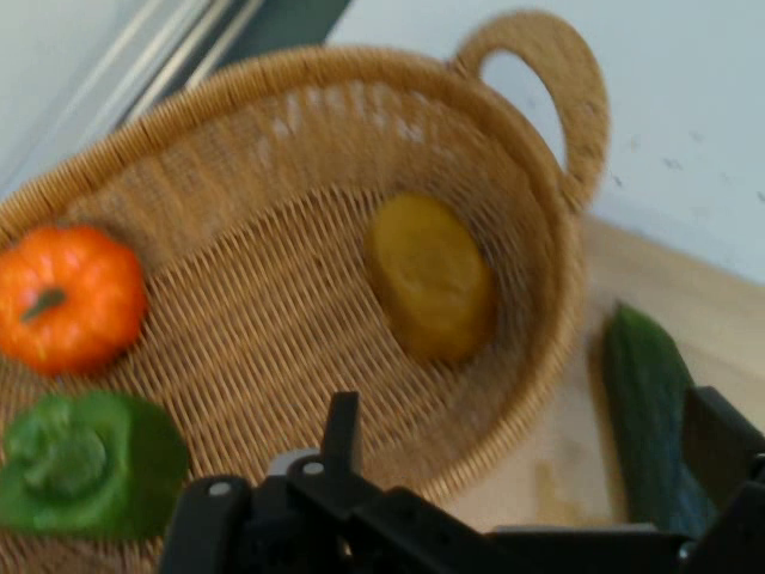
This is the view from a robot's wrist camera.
I'd like to know the width of the yellow-brown potato-like vegetable at 430,279. A rough figure will do. Tell me briefly.
The yellow-brown potato-like vegetable at 430,279: about 59 mm.
Work out how long the yellow-brown potato-like vegetable at 430,279 is. A rough figure will do. Tell me briefly.
It's 95 mm long.
Tell me the distance between the green bell pepper at 84,464 and the woven wicker basket at 526,179. A rough figure will do. Tell me briefly.
242 mm
